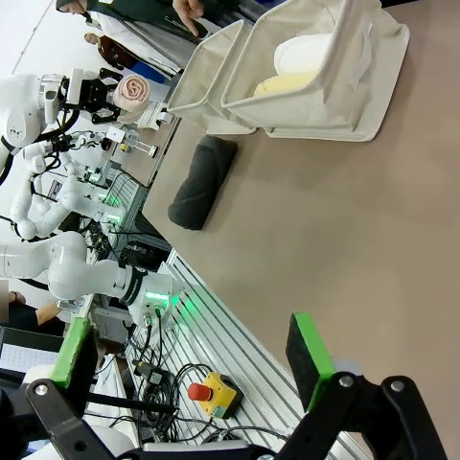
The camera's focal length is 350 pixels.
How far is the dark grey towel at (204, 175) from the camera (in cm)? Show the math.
Physical size ≈ 20.7 cm
Opposite edges: (181, 226), (221, 139)
Apparent size = √((221 - 181)² + (226 - 139)²) = 96 px
Distance = focal length · physical size / apparent size = 350 · 20.7 / 96 = 75.5 cm
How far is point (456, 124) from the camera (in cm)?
30.1
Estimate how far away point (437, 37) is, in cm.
33.6
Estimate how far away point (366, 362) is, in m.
0.326
